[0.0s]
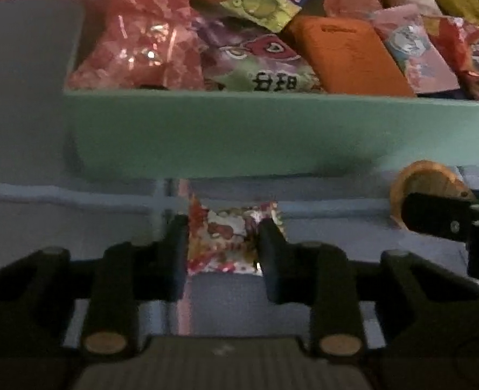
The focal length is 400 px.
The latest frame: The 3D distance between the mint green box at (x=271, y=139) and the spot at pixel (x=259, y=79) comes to 30 millimetres.
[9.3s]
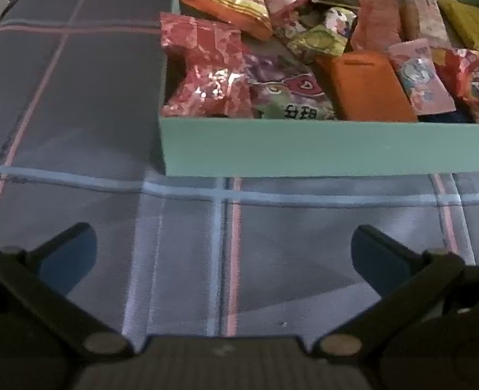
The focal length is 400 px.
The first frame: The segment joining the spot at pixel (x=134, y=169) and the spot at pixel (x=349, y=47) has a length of 147 millimetres.
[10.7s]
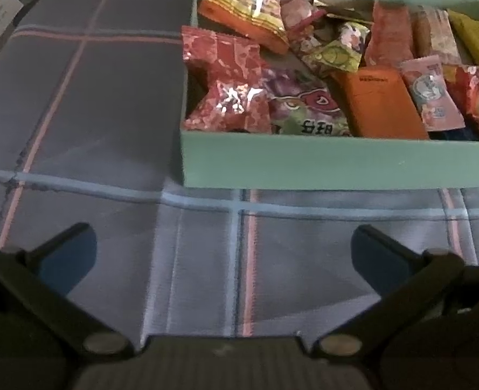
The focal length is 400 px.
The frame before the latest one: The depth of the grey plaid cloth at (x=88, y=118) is 283 millimetres.
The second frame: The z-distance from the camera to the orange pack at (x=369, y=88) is 287 millimetres.
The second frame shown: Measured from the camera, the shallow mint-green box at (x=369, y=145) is 243 millimetres away.
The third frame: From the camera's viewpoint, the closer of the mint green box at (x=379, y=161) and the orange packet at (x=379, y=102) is the mint green box.
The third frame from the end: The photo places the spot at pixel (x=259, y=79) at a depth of 178 millimetres.
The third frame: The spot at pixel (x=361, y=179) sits 268 millimetres from the camera.
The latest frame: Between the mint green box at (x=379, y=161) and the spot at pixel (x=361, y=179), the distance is 22 millimetres.
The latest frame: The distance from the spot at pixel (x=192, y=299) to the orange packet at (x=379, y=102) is 201 millimetres.
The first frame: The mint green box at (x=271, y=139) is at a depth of 170 millimetres.
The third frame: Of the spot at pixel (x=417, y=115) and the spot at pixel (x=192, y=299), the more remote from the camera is the spot at pixel (x=417, y=115).
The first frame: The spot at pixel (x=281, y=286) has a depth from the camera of 101 millimetres.
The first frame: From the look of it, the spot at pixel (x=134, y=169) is 177 millimetres from the camera.
